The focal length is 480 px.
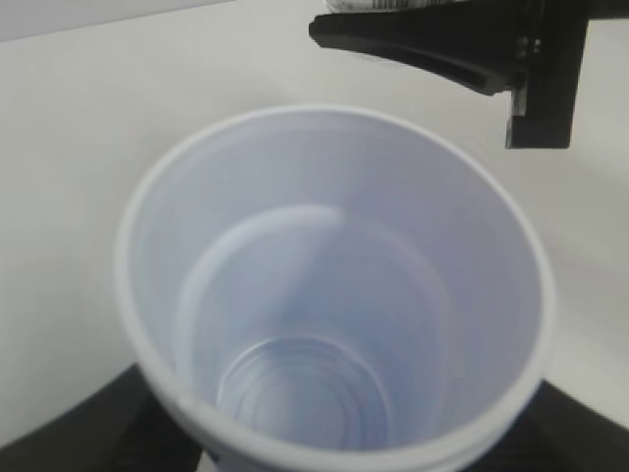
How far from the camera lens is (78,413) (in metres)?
0.08

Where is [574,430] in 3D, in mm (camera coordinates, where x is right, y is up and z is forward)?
(37, -30, 70)

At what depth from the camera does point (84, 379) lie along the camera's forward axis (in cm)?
19.9

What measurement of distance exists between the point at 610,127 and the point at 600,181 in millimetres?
72

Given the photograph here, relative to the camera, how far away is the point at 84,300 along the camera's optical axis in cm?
22.4

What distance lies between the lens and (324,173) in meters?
0.12

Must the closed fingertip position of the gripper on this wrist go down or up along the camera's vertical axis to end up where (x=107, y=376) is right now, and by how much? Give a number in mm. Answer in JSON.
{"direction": "down", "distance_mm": 32}

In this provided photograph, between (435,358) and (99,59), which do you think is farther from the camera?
(99,59)

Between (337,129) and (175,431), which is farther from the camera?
(337,129)

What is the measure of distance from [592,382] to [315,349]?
0.488ft

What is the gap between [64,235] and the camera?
249mm

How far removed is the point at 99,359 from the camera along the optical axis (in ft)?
0.67

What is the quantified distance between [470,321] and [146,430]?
0.06 m

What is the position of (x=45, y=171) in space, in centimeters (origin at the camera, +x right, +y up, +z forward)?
(-15.4, 2.8, 28.0)

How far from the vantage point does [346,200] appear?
0.12 metres

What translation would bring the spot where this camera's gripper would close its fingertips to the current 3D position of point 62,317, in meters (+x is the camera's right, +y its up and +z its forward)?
(-0.114, -0.011, 0.096)

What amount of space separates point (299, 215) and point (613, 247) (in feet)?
0.77

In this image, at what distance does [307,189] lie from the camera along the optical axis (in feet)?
0.38

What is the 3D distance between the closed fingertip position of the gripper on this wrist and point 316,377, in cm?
2.7

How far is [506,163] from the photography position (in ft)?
1.06

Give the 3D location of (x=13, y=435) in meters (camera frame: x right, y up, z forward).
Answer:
(-0.113, -0.080, 0.182)

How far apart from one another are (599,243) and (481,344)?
8.97 inches

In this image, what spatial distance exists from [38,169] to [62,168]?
0.01m

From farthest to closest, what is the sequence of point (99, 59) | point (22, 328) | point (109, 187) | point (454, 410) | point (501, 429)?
point (99, 59) > point (109, 187) > point (22, 328) > point (454, 410) > point (501, 429)

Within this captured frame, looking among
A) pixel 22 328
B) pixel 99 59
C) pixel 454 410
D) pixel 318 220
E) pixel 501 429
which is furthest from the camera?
pixel 99 59

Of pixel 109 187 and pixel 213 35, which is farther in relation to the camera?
pixel 213 35

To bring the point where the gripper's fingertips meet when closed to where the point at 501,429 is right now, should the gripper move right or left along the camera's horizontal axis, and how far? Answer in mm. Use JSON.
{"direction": "right", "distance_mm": 27}
